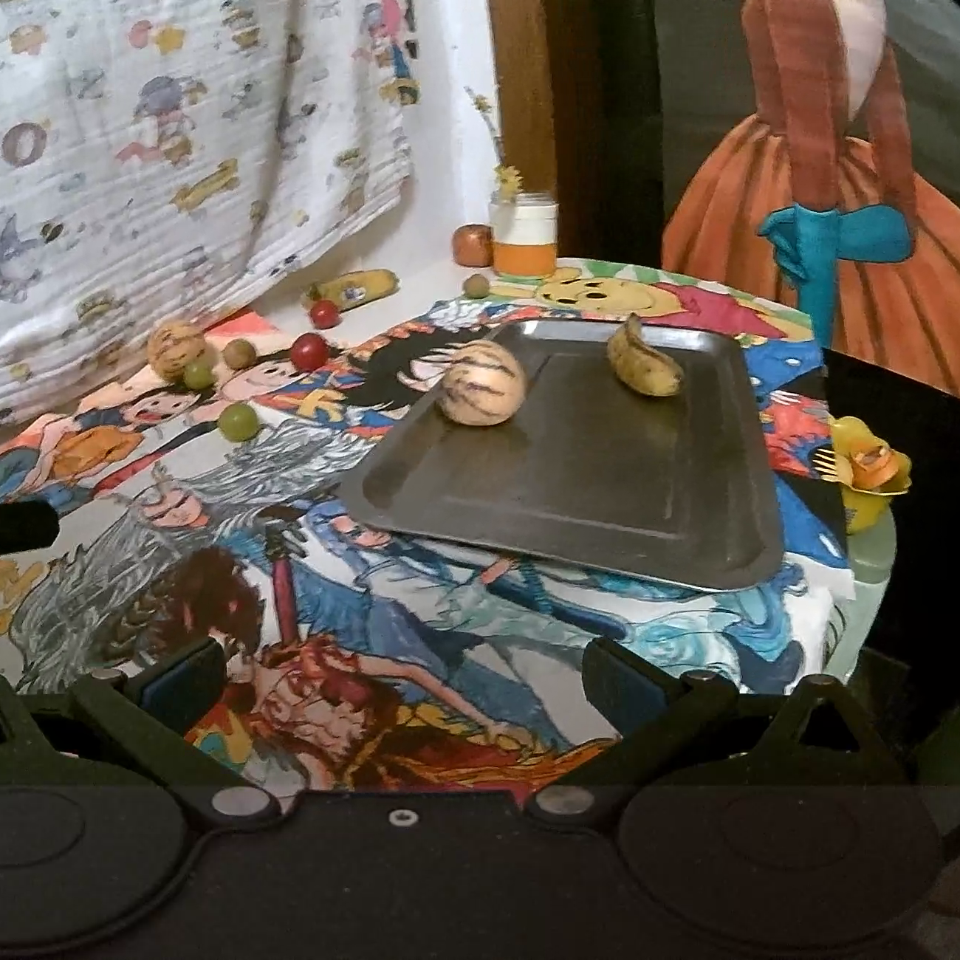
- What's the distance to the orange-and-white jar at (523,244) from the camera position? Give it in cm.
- The orange-and-white jar at (523,244) lies at roughly 59.2cm from the camera.
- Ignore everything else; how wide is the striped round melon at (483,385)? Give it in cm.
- The real-world width of the striped round melon at (483,385) is close to 4.8cm.
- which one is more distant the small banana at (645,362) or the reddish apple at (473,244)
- For the small banana at (645,362) versus the reddish apple at (473,244), the deeper object is the reddish apple.
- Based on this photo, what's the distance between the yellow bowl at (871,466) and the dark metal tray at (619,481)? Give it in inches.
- The actual distance between the yellow bowl at (871,466) and the dark metal tray at (619,481) is close to 21.1in.
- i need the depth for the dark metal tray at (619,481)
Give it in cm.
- The dark metal tray at (619,481) appears at a camera distance of 26.7cm.
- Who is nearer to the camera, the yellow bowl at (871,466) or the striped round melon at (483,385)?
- Between the yellow bowl at (871,466) and the striped round melon at (483,385), the one closer to the camera is the striped round melon.
